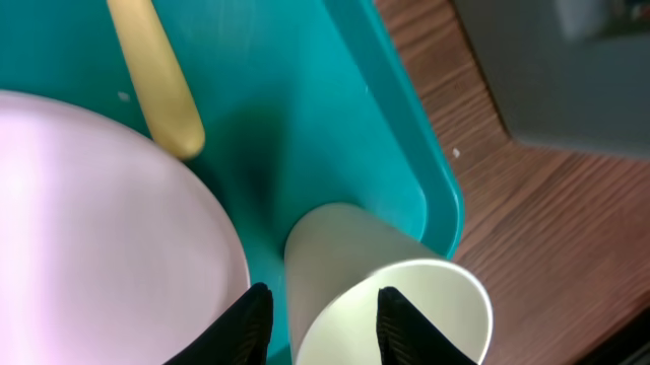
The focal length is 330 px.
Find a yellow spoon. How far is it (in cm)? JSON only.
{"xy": [175, 125], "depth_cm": 14.5}
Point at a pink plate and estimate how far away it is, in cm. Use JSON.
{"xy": [125, 269], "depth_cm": 16.2}
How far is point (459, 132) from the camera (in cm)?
19.5
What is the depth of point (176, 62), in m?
0.140
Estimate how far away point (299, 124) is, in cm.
16.8
